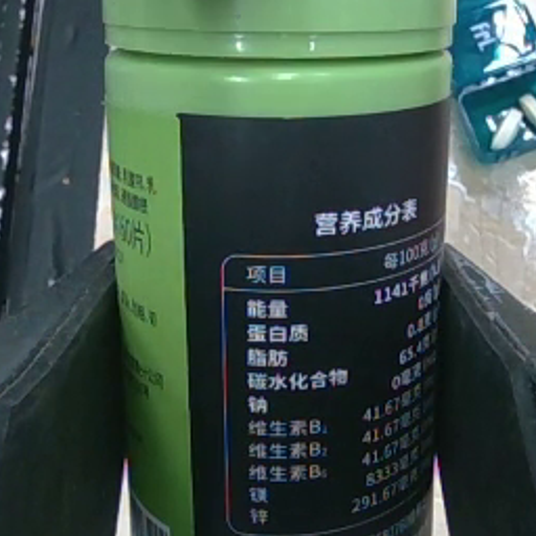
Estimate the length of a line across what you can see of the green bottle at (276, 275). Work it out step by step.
Physical size ≈ 4.4 cm
Opposite edges: (118, 275), (438, 275)
Size in the image = 438 - 118 = 320 px
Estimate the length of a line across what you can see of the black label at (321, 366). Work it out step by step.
Physical size ≈ 3.5 cm
Opposite edges: (188, 371), (433, 363)
Size in the image = sqrt((433 - 188)^2 + (371 - 363)^2) = 245 px
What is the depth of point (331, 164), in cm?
10.0
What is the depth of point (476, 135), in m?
0.318
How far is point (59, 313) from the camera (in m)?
0.106
